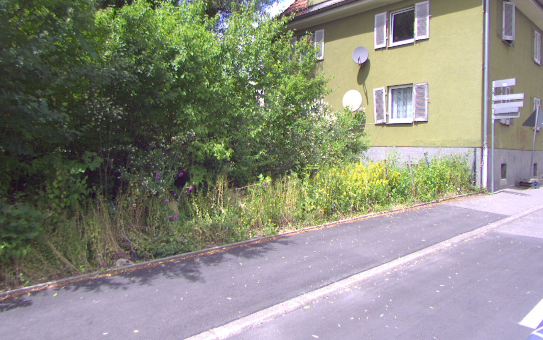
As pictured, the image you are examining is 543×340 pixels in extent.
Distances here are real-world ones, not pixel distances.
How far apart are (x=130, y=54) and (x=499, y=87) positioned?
41.0 feet

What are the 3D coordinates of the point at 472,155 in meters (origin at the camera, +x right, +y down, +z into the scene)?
(6.19, -0.47, 12.51)

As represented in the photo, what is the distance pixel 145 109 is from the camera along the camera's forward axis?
19.4 ft

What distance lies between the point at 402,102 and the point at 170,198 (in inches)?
431

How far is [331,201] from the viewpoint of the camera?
25.5 ft

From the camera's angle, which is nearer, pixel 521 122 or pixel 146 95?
pixel 146 95

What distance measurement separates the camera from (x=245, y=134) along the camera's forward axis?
26.0 ft

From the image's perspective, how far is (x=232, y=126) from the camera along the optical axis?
7406 millimetres

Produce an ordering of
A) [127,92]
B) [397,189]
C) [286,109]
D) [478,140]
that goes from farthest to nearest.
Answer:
1. [478,140]
2. [397,189]
3. [286,109]
4. [127,92]

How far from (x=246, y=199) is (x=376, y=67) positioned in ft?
33.6

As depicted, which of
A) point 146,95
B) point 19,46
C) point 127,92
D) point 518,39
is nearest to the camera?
point 19,46

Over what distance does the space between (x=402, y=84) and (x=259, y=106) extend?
28.9 feet

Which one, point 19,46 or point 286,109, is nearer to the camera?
point 19,46

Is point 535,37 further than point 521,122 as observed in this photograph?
Yes

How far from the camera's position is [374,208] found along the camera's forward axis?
8.38 meters

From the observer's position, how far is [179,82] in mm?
6488

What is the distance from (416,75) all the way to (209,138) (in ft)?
32.1

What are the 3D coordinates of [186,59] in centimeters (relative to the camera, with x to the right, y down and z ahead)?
(-136, -170, 596)

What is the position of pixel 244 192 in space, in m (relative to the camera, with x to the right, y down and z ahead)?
(-0.53, 0.41, 7.25)

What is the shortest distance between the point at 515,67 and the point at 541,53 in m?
3.75

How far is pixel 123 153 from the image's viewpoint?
688 cm

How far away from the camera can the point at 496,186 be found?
12706 mm

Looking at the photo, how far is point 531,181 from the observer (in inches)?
587
